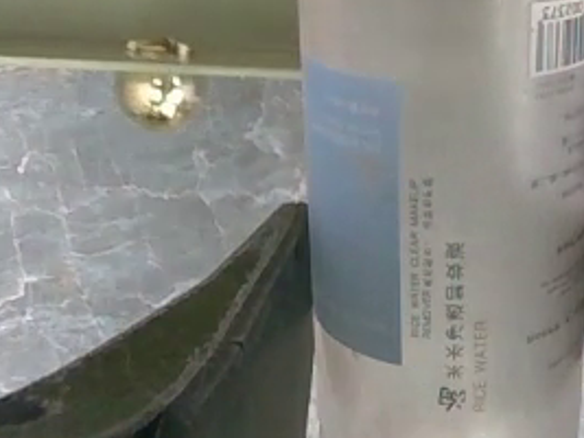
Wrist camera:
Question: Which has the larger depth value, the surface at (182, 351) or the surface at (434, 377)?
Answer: surface at (434, 377)

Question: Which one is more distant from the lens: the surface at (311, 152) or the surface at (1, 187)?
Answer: surface at (1, 187)

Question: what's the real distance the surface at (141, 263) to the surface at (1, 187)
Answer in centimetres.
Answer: 4.7

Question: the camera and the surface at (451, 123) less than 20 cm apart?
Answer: yes

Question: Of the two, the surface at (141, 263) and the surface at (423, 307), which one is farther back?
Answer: surface at (141, 263)

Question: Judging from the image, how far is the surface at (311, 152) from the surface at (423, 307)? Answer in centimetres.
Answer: 2.6

